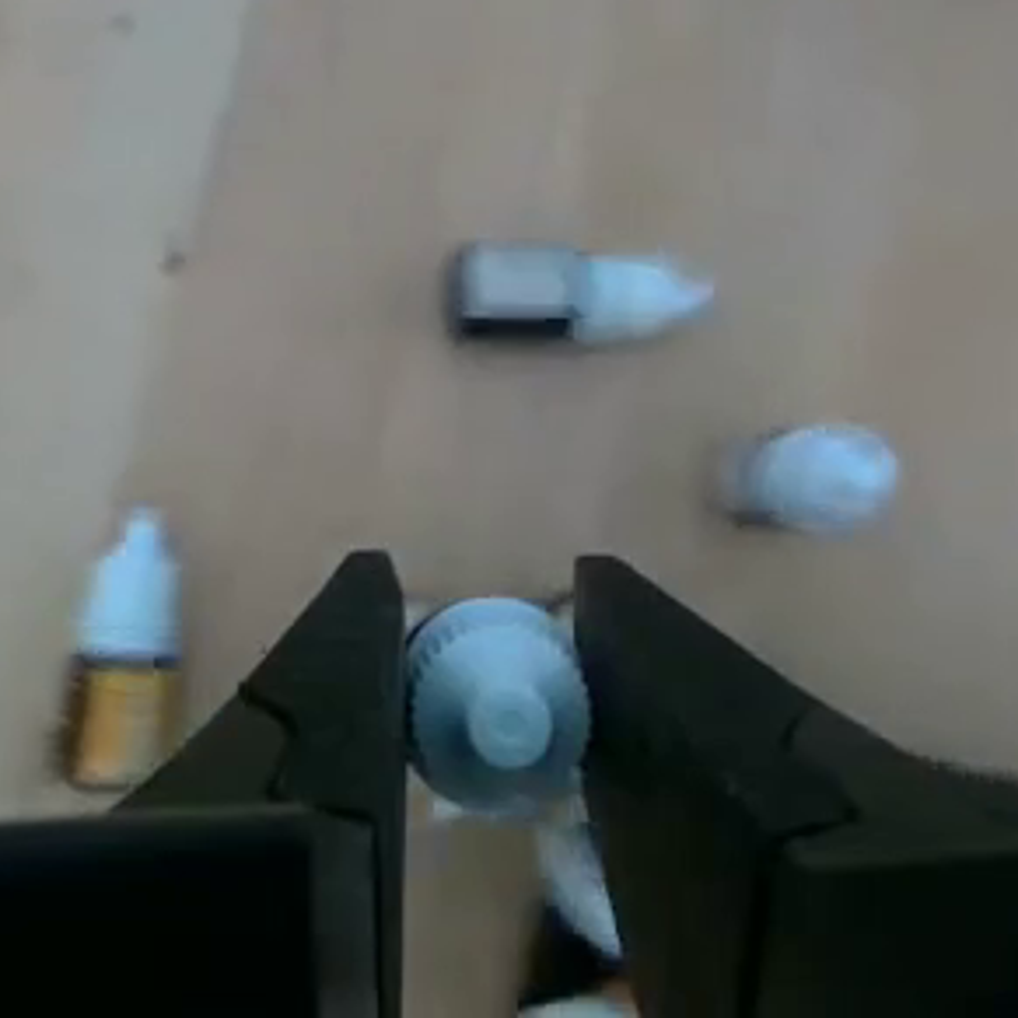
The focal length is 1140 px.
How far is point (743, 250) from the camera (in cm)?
22.4
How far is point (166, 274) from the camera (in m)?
0.215
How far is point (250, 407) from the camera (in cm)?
21.4
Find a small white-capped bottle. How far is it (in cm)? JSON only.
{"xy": [117, 736], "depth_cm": 19.4}
